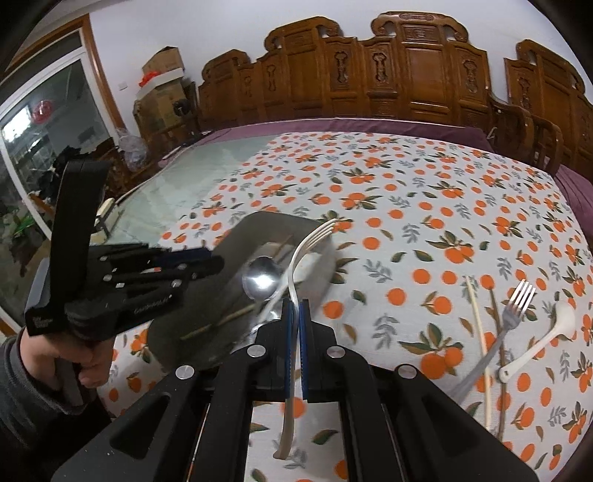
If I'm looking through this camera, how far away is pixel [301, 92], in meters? Maybe 1.149 m.
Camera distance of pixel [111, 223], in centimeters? The depth is 56.2 cm.
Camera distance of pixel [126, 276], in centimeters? I'd say 12.8 cm.
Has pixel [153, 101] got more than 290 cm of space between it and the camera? No
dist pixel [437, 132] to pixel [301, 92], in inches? About 32.8 in, straight-line.
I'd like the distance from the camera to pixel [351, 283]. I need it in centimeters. 24.4 cm.
